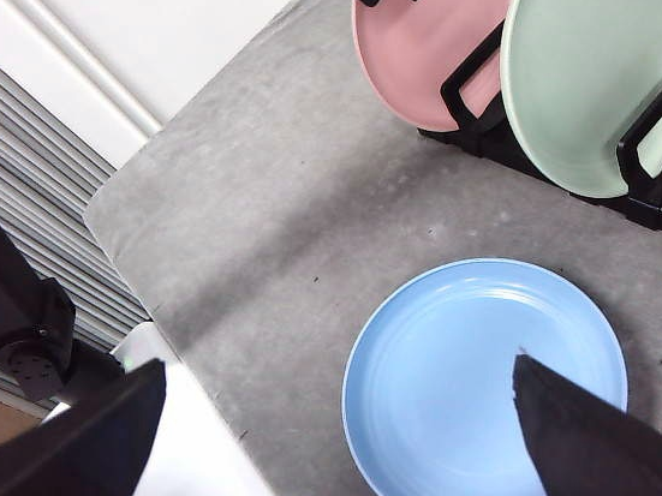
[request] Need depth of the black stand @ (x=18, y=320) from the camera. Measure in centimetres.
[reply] about 47.2 cm
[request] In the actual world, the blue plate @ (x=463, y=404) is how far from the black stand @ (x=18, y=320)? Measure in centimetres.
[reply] about 37.6 cm
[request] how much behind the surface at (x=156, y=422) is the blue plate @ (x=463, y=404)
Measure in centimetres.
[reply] about 27.3 cm
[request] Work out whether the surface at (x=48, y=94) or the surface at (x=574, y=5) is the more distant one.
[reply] the surface at (x=48, y=94)
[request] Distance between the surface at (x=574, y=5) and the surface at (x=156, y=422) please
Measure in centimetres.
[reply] about 38.9 cm
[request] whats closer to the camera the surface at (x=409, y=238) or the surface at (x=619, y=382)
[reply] the surface at (x=619, y=382)
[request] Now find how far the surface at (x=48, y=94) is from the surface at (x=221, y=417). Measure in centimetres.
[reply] about 122.1 cm
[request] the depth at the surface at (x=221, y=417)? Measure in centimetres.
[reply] about 50.0 cm
